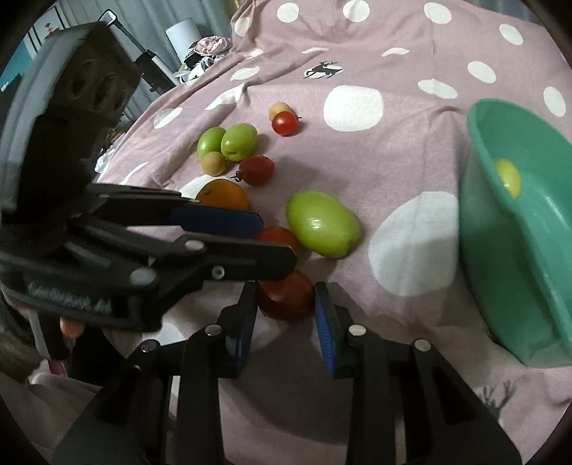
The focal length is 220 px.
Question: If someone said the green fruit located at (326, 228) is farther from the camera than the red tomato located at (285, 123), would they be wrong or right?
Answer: wrong

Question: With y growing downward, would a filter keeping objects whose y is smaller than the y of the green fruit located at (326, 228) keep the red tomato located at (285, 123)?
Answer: yes

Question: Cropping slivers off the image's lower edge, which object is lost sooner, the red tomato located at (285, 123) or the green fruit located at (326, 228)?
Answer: the green fruit

